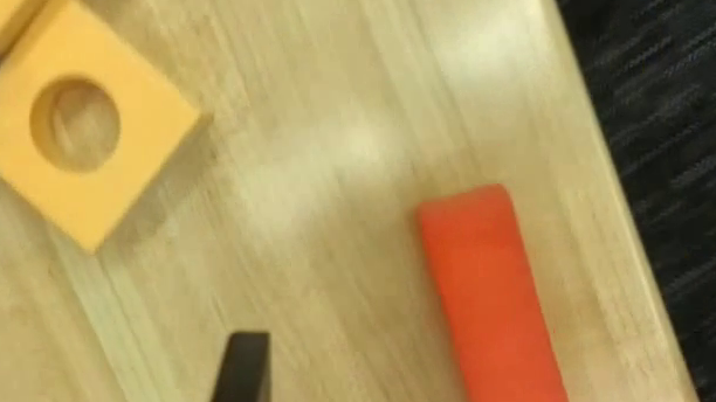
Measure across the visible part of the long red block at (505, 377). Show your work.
True span: about 3.7 cm
Endpoints: (465, 389), (556, 362)
Apparent span = sqrt((556 - 465)^2 + (389 - 362)^2) = 95 px
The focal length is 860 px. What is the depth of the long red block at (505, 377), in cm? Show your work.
Depth = focal length * true span / apparent span = 860 * 3.7 / 95 = 33.5 cm
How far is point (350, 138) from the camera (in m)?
0.366
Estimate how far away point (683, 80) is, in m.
1.351
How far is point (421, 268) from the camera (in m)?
0.373
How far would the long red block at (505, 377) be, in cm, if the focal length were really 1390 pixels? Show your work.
Depth = focal length * true span / apparent span = 1390 * 3.7 / 95 = 54.1 cm
